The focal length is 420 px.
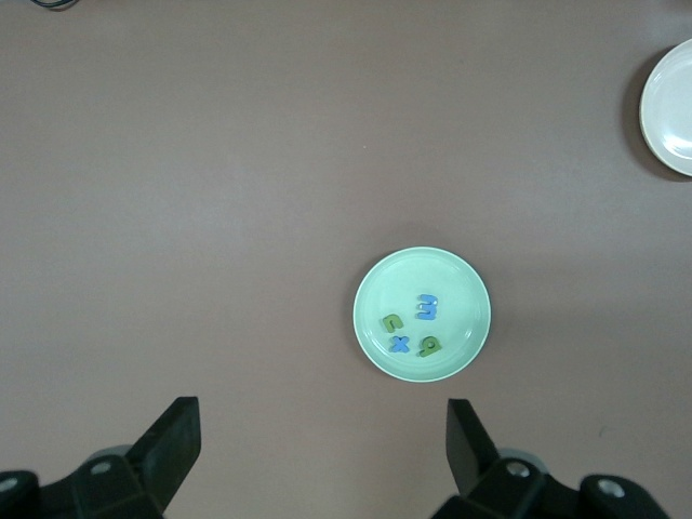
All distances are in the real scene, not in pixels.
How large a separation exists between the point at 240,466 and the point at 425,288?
404mm

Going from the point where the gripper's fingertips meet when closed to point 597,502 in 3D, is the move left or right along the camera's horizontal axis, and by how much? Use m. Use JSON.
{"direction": "right", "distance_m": 0.065}

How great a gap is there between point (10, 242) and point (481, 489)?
0.774 m

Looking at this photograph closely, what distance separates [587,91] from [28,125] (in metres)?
0.833

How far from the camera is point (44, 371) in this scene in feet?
2.132

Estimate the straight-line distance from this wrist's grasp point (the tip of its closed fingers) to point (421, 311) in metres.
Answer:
0.482

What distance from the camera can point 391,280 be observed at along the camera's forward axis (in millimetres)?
629

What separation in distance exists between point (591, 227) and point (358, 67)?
16.60 inches

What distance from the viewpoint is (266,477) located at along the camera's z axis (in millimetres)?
659

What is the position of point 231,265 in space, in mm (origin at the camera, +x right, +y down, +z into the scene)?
(-178, 2, 635)

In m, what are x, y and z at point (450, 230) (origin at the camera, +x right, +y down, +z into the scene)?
(0.151, -0.050, 0.628)

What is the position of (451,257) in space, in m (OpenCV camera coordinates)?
(0.148, -0.009, 0.608)

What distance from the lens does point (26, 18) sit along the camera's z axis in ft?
2.010

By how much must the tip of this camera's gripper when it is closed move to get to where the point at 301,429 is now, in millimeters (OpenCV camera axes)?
(-65, 196, 488)

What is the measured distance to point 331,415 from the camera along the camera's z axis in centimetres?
65.0

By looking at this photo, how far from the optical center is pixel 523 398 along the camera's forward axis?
0.645 meters

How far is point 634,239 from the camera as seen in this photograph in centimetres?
62.6

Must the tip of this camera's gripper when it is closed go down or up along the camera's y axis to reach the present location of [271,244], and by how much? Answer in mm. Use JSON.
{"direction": "up", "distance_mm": 91}

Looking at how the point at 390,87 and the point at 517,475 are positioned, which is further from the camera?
the point at 390,87

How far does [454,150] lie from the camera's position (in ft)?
2.032

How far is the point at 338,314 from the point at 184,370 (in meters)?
0.256

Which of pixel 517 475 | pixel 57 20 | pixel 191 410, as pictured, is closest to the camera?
pixel 517 475

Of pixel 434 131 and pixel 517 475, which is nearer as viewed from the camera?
pixel 517 475

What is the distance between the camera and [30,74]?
61.8 centimetres

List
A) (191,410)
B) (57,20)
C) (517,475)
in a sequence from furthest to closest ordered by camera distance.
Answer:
(57,20) → (191,410) → (517,475)

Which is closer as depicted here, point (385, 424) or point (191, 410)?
point (191, 410)

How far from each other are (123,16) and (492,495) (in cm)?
75.7
